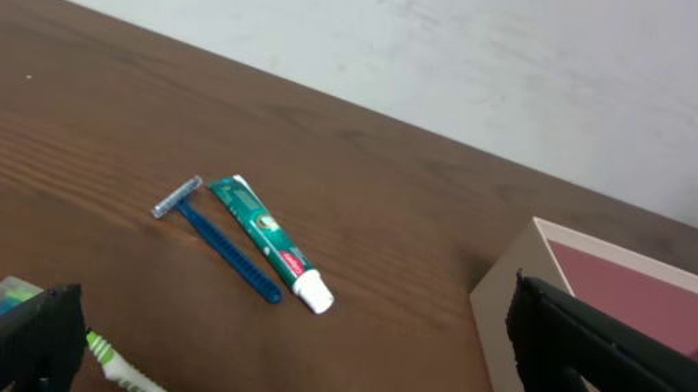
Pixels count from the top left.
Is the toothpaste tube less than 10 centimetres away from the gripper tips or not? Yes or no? no
